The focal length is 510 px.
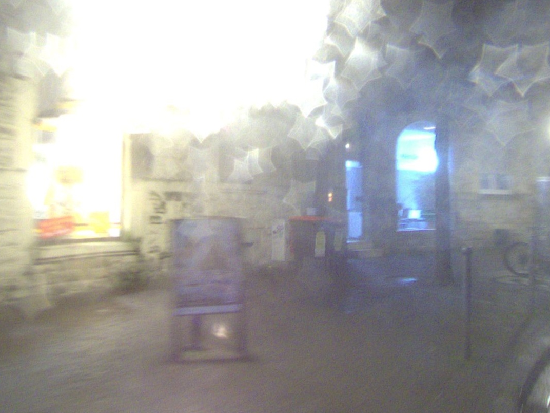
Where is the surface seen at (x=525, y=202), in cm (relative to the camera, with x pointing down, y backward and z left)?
(-14, -1850, -824)

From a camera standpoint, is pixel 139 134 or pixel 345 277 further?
pixel 345 277

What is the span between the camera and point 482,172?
17.3m

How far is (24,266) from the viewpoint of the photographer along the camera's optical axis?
615 centimetres

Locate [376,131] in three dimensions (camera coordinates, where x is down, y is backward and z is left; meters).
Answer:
(-1.90, -13.98, -2.61)

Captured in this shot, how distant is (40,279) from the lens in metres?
6.32

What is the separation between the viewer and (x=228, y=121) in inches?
398

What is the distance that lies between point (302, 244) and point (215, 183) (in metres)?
2.13

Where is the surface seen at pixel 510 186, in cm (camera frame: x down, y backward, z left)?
(-65, -1854, -780)

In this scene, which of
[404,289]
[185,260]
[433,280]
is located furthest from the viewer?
[433,280]

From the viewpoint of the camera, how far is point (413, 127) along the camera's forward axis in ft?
55.5

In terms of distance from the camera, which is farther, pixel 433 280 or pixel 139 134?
pixel 433 280

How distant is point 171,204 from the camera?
28.1ft

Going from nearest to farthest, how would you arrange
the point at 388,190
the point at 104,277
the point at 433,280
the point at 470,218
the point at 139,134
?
1. the point at 104,277
2. the point at 139,134
3. the point at 433,280
4. the point at 388,190
5. the point at 470,218

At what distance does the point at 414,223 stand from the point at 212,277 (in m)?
10.6

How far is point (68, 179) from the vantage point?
277 inches

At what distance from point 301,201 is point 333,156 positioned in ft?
5.70

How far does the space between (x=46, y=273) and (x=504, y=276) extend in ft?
27.9

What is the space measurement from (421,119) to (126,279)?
11.0 metres

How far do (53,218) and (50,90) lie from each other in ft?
5.59

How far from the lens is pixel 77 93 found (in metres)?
6.06

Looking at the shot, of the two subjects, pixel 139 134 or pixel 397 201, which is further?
pixel 397 201

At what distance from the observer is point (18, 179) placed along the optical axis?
19.9ft
